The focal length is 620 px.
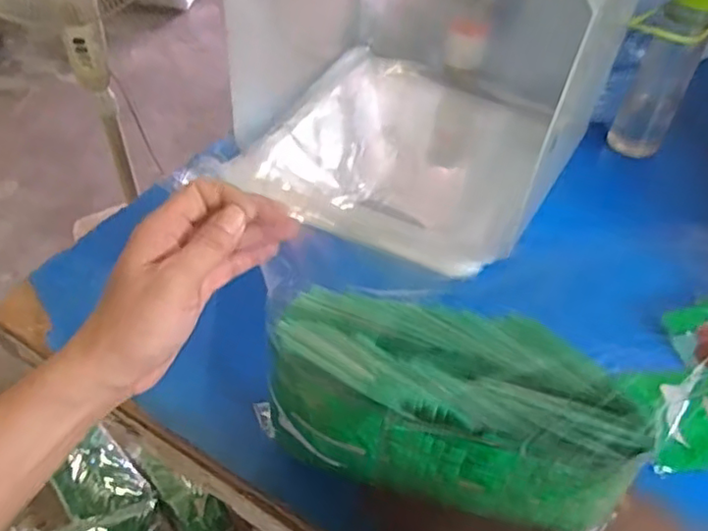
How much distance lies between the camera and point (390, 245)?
2.467 ft

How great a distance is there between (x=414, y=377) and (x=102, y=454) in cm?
100.6

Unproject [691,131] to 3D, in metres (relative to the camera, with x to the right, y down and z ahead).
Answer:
(0.456, -0.178, 0.891)

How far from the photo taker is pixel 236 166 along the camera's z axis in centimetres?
74.8

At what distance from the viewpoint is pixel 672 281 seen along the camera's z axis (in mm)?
843

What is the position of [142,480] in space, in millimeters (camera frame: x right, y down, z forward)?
(-414, 421, 1154)

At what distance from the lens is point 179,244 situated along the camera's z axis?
35.1cm

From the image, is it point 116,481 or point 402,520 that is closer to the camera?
point 402,520

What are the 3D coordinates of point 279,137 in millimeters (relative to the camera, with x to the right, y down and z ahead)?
(-95, -156, 788)

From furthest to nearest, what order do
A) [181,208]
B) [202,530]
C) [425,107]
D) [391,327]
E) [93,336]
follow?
[202,530], [425,107], [391,327], [181,208], [93,336]

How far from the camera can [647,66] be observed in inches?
30.85

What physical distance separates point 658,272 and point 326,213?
0.468m

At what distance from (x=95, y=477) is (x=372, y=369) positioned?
3.192ft

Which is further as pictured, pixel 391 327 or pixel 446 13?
pixel 446 13

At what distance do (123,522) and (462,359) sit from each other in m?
0.914

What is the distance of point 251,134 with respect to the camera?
2.531 ft

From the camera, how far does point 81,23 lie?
3.786 feet

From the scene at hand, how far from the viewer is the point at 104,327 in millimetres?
326

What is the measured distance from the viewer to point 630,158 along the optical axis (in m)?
0.867

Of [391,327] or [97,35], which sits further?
[97,35]

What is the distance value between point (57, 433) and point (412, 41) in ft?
2.433

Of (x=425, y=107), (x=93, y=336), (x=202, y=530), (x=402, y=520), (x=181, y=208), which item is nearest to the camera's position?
(x=93, y=336)

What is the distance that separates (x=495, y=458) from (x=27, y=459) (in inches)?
10.51
